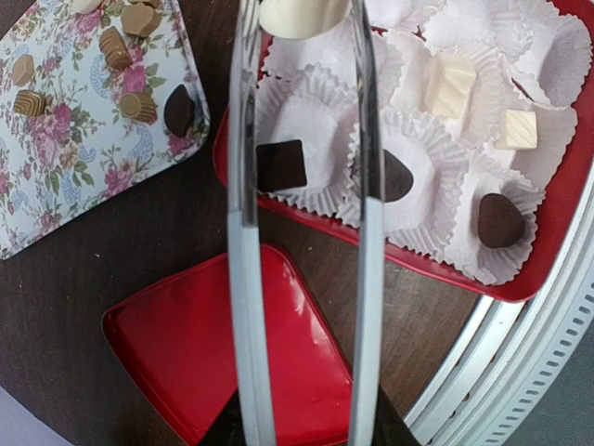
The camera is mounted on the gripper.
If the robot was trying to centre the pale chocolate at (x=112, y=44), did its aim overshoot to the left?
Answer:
no
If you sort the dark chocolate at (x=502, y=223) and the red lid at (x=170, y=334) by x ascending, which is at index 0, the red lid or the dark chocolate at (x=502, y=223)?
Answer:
the red lid
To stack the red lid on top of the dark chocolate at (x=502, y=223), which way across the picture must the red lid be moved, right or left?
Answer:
right
